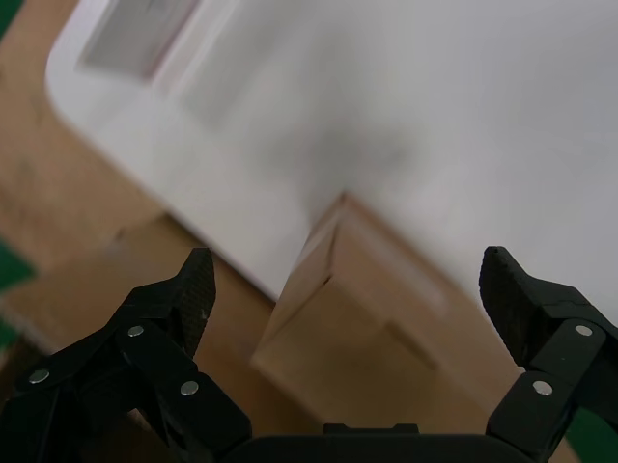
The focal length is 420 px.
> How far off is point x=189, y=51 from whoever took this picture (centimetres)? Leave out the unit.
35.9
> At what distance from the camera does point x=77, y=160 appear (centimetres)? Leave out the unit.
39.3
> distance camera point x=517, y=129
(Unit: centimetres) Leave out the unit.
36.4
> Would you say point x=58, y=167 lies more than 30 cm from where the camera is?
Yes.
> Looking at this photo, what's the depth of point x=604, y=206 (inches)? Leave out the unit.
14.9
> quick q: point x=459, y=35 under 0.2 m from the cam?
No.
